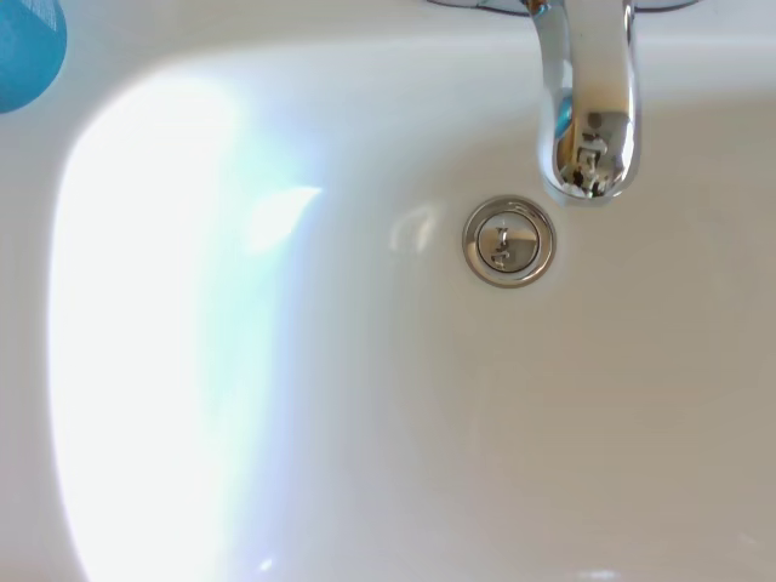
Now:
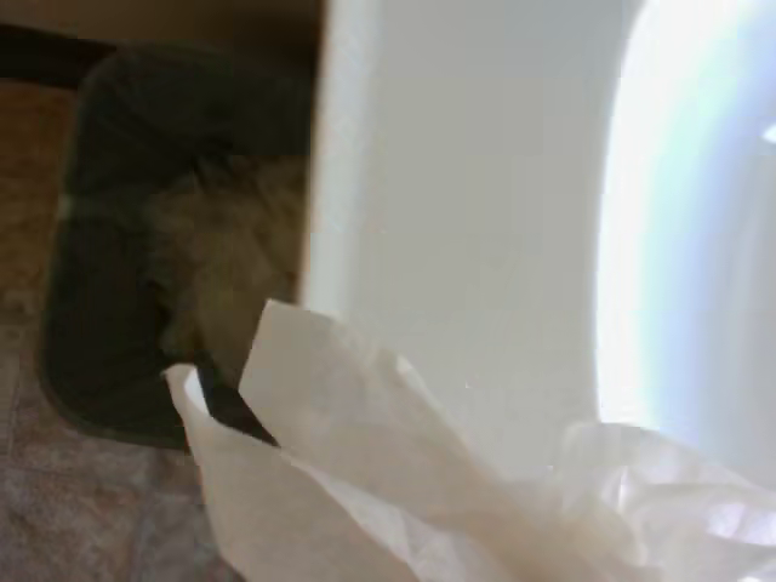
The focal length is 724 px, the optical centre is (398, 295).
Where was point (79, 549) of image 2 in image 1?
out of view
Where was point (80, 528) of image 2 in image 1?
out of view
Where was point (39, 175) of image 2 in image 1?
out of view
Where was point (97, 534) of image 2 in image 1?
out of view
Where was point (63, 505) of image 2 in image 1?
out of view
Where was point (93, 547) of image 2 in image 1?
out of view
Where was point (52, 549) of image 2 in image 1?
out of view
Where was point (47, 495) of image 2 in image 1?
out of view
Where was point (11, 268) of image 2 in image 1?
out of view
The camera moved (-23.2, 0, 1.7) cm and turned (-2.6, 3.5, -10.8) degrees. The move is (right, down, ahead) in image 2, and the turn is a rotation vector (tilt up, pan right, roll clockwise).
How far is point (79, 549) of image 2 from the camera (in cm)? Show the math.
Same point in image 1: out of view, so can't triangulate
Depth by eye ≈ 110.5 cm
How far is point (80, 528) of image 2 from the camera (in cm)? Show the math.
Same point in image 1: out of view, so can't triangulate
Depth by eye ≈ 110.6 cm
